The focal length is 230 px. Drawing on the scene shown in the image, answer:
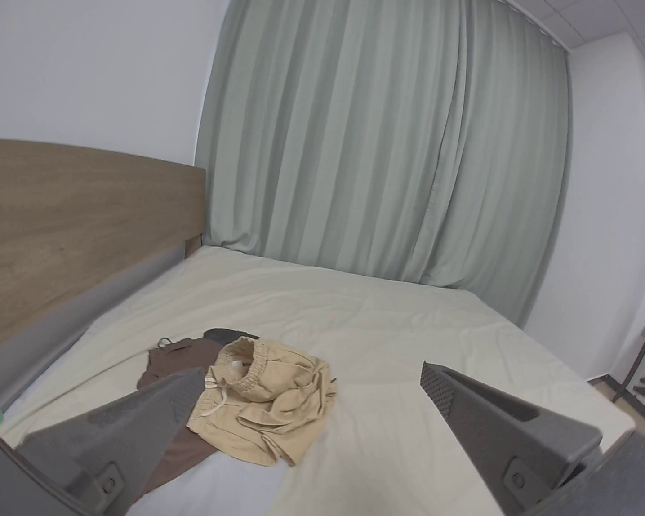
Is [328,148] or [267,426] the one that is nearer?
[267,426]

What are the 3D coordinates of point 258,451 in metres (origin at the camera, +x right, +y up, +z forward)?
(-0.105, -0.334, 0.323)

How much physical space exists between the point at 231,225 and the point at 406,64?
150.5 cm

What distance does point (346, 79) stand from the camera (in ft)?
3.873

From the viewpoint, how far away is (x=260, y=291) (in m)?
0.971

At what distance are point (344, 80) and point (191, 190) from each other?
1.089 meters

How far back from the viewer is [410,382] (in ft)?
2.007

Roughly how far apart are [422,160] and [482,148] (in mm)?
476

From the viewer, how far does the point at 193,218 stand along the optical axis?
1.167 metres

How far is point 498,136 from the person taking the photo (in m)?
1.325

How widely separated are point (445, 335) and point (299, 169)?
1187 mm

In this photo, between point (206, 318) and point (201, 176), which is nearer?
point (206, 318)

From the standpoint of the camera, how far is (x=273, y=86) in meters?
1.145

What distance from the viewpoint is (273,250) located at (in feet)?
4.847

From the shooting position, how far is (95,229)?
1.589ft

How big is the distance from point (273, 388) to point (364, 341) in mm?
460

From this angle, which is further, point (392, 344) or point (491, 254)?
point (491, 254)

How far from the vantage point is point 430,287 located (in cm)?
156.3

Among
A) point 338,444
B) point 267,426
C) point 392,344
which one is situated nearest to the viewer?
point 267,426

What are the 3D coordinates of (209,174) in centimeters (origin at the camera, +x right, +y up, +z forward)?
(-66.3, 49.7, 123.8)

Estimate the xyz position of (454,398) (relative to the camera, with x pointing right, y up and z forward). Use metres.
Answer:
(0.049, -0.051, 0.071)

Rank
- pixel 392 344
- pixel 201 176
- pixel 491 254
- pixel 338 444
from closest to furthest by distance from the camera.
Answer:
pixel 338 444
pixel 392 344
pixel 201 176
pixel 491 254

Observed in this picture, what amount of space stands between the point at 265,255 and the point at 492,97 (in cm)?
195.9
